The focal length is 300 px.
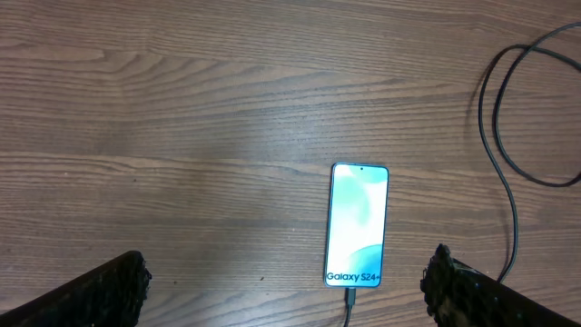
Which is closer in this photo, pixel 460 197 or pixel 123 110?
pixel 123 110

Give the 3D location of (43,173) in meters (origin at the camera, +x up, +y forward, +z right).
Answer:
(-0.010, 0.332, -0.283)

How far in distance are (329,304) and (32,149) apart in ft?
1.312

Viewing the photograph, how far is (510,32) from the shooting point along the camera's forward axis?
42.0cm

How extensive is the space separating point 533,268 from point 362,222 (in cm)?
27.8

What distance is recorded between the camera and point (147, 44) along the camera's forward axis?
1.145 ft

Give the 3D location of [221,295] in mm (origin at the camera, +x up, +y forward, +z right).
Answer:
(-162, 361, -86)

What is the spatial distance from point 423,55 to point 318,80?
15.3 cm

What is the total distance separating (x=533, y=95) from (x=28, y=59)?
0.658 meters

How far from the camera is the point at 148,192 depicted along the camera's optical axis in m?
0.349

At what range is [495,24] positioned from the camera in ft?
1.367

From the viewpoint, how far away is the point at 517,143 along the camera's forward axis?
16.62 inches

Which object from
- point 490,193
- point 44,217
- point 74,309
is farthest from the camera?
point 490,193

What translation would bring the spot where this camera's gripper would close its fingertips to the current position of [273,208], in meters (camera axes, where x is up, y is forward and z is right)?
(-0.022, 0.275, -0.021)

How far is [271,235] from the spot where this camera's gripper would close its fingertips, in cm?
28.2

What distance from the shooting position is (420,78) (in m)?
0.400

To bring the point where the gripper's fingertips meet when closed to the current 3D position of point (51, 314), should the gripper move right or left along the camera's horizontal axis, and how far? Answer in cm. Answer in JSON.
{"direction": "left", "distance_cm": 4.8}

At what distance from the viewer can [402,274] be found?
0.397m

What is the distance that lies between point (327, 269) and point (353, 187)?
109mm

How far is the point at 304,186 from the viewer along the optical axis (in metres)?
0.376

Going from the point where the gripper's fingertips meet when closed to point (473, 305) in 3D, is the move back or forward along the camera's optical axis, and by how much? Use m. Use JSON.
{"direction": "back", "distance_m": 0.020}

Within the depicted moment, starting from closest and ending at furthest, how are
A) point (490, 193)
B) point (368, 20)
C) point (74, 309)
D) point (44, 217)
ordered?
point (74, 309) → point (44, 217) → point (368, 20) → point (490, 193)

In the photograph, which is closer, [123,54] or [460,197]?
[123,54]

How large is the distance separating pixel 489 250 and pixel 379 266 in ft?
0.567

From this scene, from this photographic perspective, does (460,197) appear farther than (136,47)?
Yes

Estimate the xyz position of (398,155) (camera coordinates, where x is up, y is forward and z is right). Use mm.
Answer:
(11, 395, 143)

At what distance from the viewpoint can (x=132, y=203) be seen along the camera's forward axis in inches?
13.63
